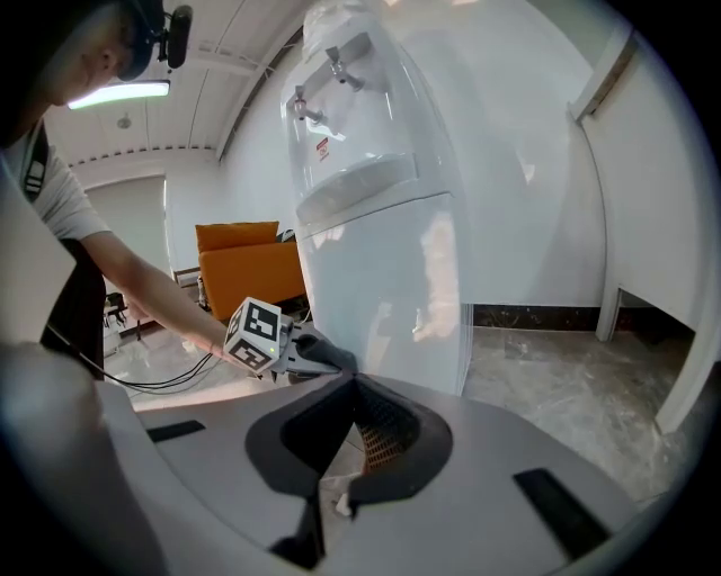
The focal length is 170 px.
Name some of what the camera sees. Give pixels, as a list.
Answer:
- taps [339,66]

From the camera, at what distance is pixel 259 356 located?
0.669ft

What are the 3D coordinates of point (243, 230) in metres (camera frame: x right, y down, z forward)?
(-0.702, -0.367, 0.901)

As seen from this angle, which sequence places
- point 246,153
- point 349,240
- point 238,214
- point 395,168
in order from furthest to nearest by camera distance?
point 238,214 → point 246,153 → point 349,240 → point 395,168

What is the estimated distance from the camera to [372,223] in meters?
0.21

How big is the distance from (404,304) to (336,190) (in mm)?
175

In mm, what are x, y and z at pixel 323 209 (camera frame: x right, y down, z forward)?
(-53, -123, 245)

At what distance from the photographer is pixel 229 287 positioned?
840 millimetres

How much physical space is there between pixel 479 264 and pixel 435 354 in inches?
20.53

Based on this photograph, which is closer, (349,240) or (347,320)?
(349,240)

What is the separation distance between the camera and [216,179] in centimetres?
216.7

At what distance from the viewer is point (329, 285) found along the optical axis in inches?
11.75

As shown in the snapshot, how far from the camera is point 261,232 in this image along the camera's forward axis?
1001 mm

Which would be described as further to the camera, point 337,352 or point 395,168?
point 337,352

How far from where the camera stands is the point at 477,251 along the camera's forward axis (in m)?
0.55

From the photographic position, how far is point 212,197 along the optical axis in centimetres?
216.0

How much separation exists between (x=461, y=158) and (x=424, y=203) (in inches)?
22.96

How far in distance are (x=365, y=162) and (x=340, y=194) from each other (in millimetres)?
54
